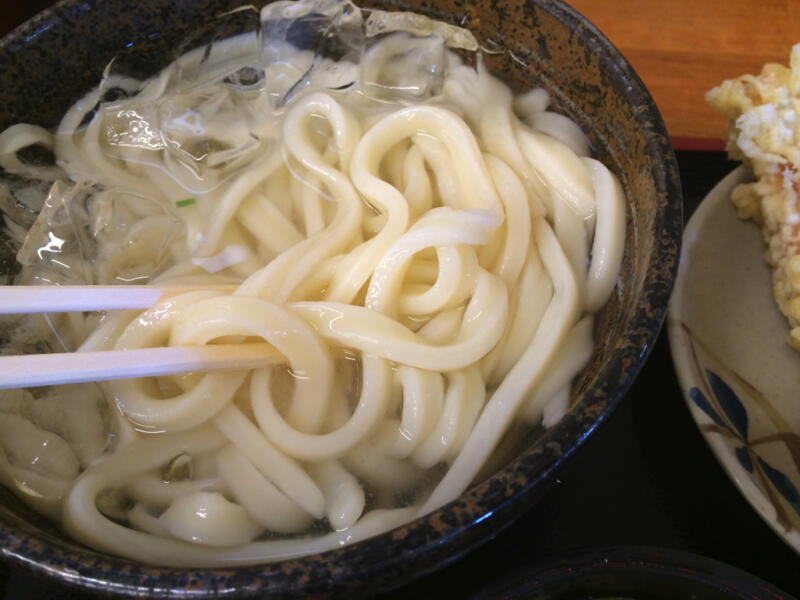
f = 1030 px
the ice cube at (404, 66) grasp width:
2.8 cm.
